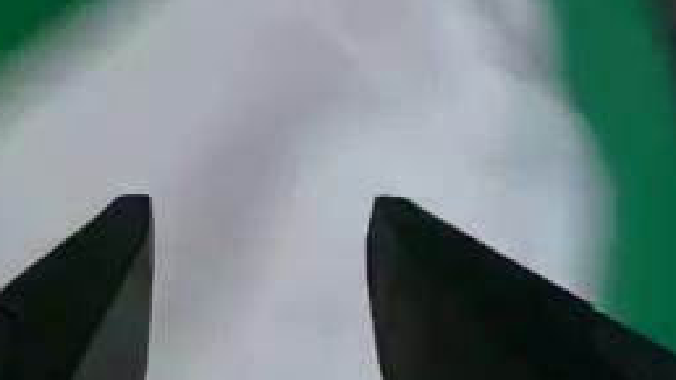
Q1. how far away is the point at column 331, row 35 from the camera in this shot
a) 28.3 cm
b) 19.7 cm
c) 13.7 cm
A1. a

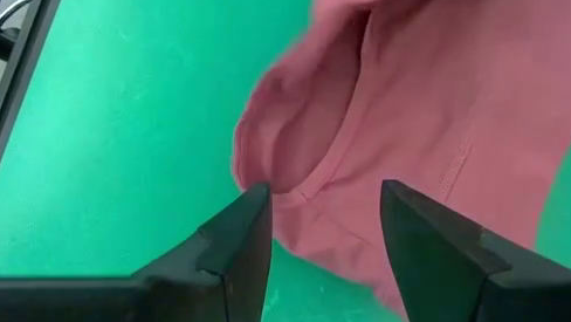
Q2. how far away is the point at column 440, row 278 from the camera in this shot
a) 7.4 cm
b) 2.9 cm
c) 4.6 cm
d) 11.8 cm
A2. a

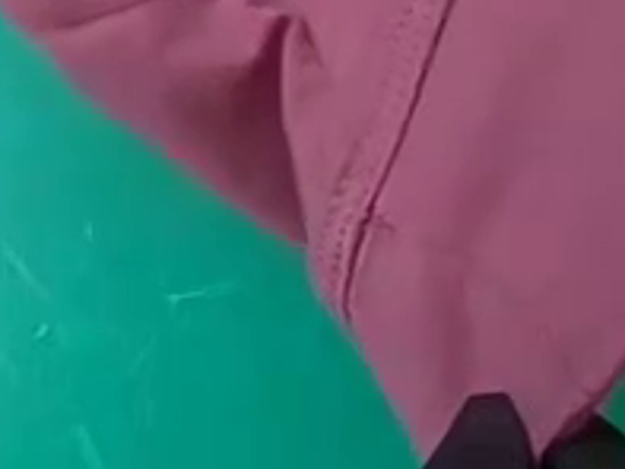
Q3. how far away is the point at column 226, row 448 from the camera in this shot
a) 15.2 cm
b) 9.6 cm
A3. a

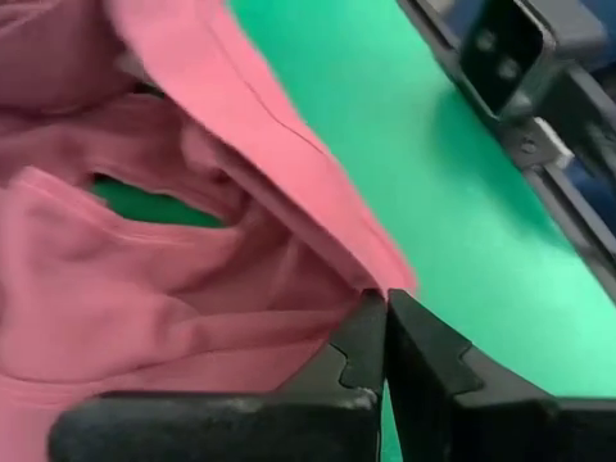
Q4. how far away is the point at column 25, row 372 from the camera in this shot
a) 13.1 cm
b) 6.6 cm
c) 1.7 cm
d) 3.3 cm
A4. a

